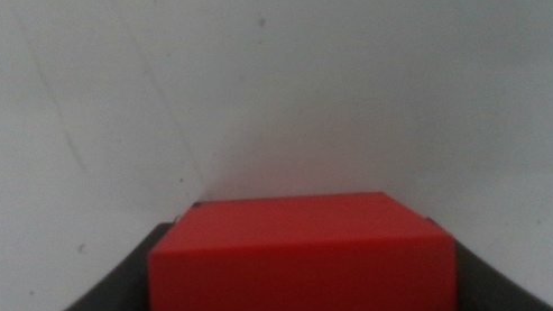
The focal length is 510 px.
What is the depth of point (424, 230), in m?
0.11
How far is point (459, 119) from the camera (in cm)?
14.2
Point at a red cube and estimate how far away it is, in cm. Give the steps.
Position in the image: (332, 263)
Edges: (149, 262), (454, 262)
Size in pixels = 454 - 149 = 305 px
Physical size ≈ 5.5 cm
Distance from the camera = focal length * physical size / size in pixels = 510 * 5.5 / 305 = 9.2 cm
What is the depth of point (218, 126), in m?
0.14
